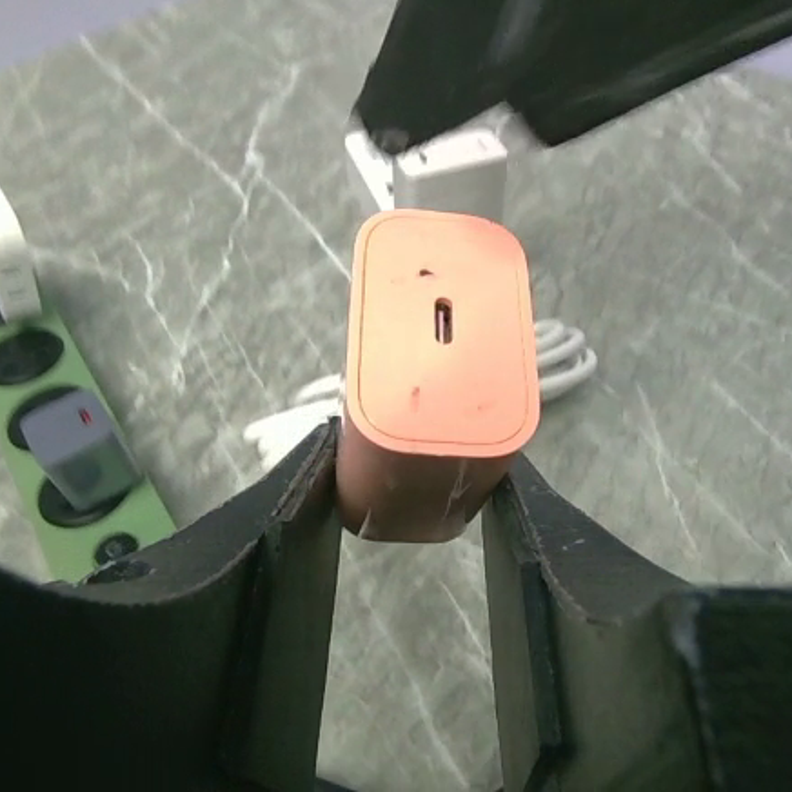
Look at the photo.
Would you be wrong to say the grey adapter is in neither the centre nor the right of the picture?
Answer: No.
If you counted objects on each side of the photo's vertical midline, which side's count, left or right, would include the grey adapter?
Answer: Left.
